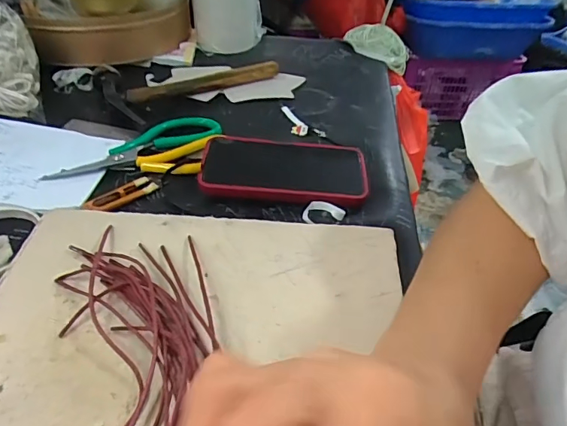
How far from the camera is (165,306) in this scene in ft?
1.038

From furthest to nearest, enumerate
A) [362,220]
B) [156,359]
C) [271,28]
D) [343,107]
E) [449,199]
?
1. [271,28]
2. [449,199]
3. [343,107]
4. [362,220]
5. [156,359]

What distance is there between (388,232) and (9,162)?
0.388m

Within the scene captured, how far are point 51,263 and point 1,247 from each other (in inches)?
2.98

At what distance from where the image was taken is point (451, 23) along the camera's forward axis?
1.873 meters

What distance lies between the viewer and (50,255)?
35.8 cm

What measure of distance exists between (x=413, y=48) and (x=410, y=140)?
48.53 inches

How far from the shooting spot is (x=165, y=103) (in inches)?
22.78

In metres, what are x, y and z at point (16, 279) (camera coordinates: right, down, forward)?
(-0.198, 0.049, 0.339)

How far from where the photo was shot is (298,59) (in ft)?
2.388

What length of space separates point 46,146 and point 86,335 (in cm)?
28.2

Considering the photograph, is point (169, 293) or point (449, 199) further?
point (449, 199)

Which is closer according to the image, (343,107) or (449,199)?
(343,107)

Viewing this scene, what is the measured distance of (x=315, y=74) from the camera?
729 mm

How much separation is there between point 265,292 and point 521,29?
2.178m

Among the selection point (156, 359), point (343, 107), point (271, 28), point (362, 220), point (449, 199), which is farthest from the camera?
point (271, 28)

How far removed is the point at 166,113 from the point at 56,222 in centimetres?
24.7

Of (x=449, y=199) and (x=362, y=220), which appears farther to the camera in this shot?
(x=449, y=199)

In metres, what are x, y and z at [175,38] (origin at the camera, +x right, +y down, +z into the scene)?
(-0.160, -0.259, 0.678)

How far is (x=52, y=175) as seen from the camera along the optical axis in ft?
1.534

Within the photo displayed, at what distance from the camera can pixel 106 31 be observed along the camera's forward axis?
0.606 metres

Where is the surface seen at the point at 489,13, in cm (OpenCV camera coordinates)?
(87.3, -84.8, 194.2)

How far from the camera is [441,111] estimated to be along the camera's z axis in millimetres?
2280
